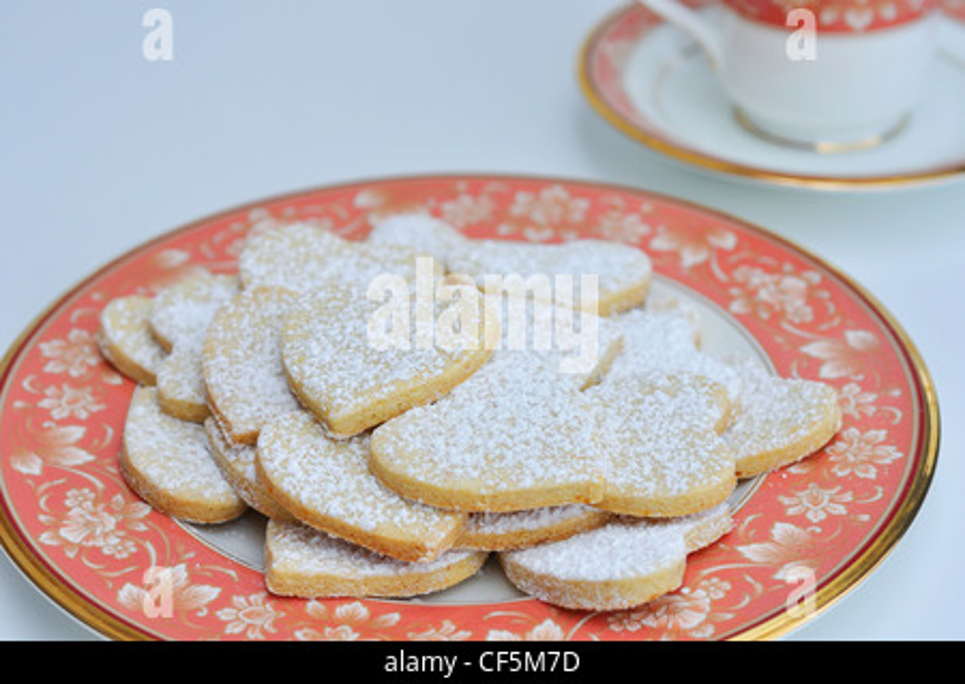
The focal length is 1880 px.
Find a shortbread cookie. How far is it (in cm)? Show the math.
Location: (560, 440)
Edge pixels: (372, 444), (723, 444)
Apparent size = 723 - 372 = 351 px
Actual size ≈ 8.4 cm
Depth = focal length * actual size / apparent size = 1880 * 8.4 / 351 = 45.0 cm
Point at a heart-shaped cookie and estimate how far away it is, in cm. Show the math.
Location: (614, 560)
Edge pixels: (515, 584), (728, 530)
Apparent size = sqrt((728 - 515)^2 + (584 - 530)^2) = 220 px
Actual size ≈ 5.1 cm
Depth = focal length * actual size / apparent size = 1880 * 5.1 / 220 = 43.6 cm
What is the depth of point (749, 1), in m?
0.624
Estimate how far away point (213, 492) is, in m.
0.464
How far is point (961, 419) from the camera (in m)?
0.530
